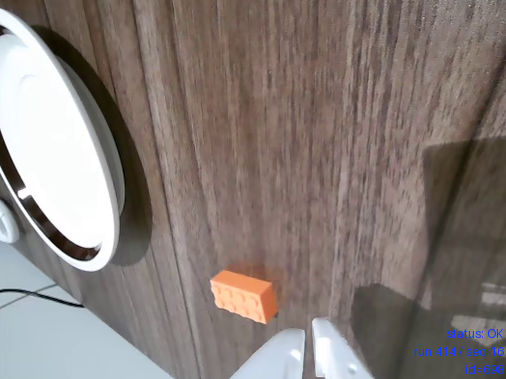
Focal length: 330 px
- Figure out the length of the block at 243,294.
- My estimate is 3.9 centimeters.
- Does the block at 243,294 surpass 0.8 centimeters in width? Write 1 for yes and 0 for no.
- 1
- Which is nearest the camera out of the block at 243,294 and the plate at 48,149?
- The block is in front.
